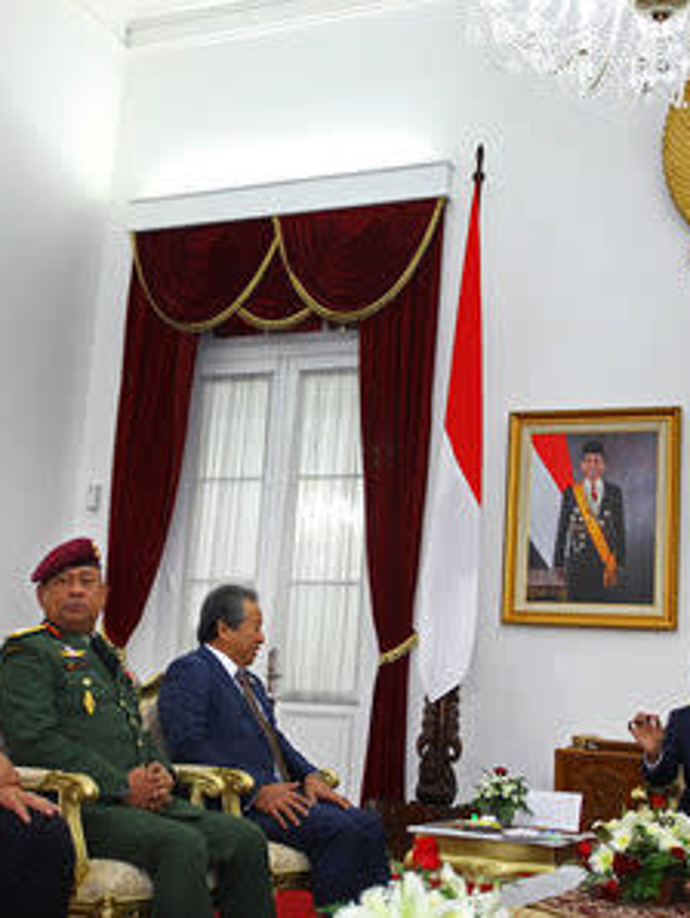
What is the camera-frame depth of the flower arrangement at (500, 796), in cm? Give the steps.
Opposite edges: (503, 766), (503, 827)
Physical size across the view ≈ 25.6 cm
Size in the image = 827 - 766 = 61 px
Focal length ≈ 1280 px
Distance = focal length × physical size / size in the image = 1280 × 25.6 / 61 = 537.2 cm
